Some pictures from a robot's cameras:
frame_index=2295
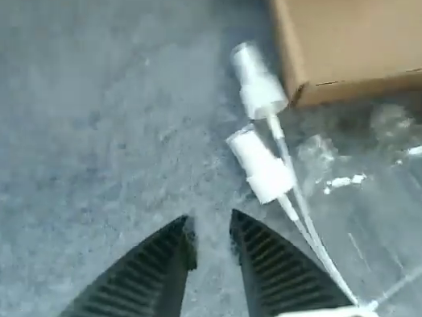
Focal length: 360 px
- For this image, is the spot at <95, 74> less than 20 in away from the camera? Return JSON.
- {"result": true}
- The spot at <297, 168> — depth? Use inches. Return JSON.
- {"result_in": 8.2}
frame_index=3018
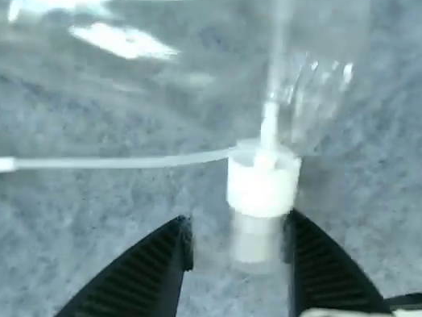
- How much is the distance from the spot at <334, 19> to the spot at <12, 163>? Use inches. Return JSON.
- {"result_in": 4.5}
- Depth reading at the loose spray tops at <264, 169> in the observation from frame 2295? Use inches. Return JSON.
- {"result_in": 7.6}
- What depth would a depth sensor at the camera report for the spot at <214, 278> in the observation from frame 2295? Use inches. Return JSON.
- {"result_in": 8.1}
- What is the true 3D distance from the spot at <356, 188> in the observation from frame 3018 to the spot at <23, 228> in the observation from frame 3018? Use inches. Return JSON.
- {"result_in": 5.0}
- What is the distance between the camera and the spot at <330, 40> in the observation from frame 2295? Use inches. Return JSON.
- {"result_in": 8.5}
